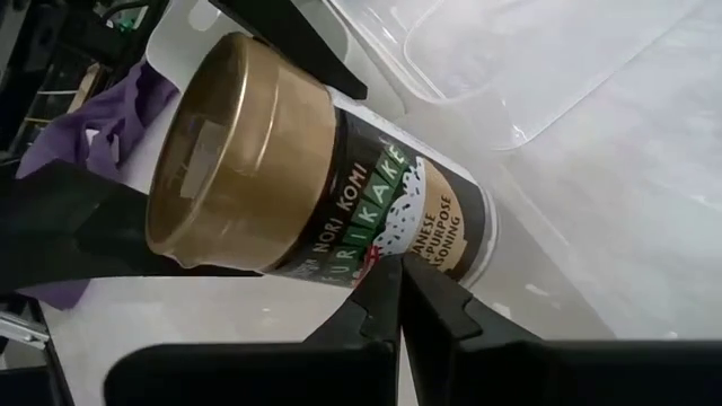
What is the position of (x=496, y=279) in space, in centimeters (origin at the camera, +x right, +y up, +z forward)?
(6.7, -3.9, 19.0)

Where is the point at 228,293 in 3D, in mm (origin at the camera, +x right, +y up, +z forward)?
(-114, -74, 299)

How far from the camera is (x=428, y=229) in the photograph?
115mm

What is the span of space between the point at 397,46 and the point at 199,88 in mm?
187

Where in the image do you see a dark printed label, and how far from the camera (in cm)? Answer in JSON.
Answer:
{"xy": [384, 197], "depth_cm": 10.3}

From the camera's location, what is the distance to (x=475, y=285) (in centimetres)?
19.5

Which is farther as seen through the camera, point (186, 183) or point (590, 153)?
point (590, 153)

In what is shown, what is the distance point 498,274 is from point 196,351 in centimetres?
17.8

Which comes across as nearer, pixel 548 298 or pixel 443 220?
pixel 443 220

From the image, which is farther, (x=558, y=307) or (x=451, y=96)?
(x=451, y=96)

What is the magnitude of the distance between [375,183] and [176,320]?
0.308 metres

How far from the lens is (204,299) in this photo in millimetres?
314

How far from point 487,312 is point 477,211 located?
0.225 feet

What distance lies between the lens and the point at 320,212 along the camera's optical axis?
0.308 ft

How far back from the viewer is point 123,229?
0.094 m

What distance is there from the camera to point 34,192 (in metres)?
0.093

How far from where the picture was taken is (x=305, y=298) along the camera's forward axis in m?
0.256

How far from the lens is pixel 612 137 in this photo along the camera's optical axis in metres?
0.176
